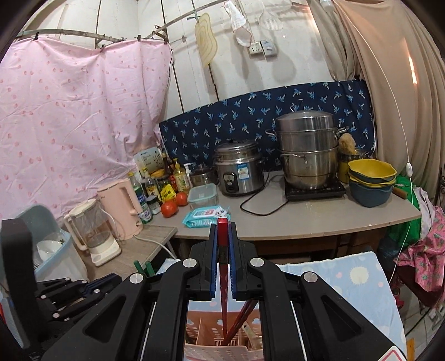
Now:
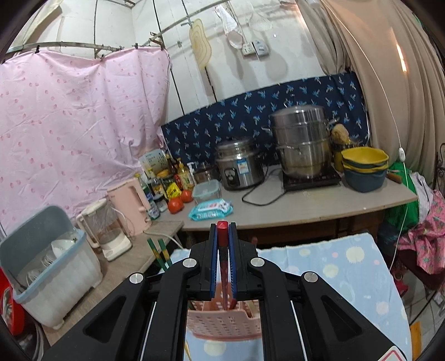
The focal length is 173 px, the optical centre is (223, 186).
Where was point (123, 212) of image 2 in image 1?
[113, 214]
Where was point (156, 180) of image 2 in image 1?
[150, 180]
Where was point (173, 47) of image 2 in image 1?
[177, 42]
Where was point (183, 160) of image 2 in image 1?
[180, 160]
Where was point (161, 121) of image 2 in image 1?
[159, 118]
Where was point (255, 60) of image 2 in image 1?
[262, 61]
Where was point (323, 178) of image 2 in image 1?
[327, 190]
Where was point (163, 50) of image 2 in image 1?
[166, 44]
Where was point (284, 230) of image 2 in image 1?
[284, 242]
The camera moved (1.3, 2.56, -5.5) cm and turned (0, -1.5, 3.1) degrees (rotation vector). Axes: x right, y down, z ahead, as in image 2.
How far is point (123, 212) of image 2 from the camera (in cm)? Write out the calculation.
Same point in image 1: (113, 214)
Lens distortion: too large to triangulate
Depth: about 67.0 cm
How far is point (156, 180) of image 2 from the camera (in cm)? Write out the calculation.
Same point in image 1: (150, 180)
Lens distortion: too large to triangulate
Depth: about 103.7 cm
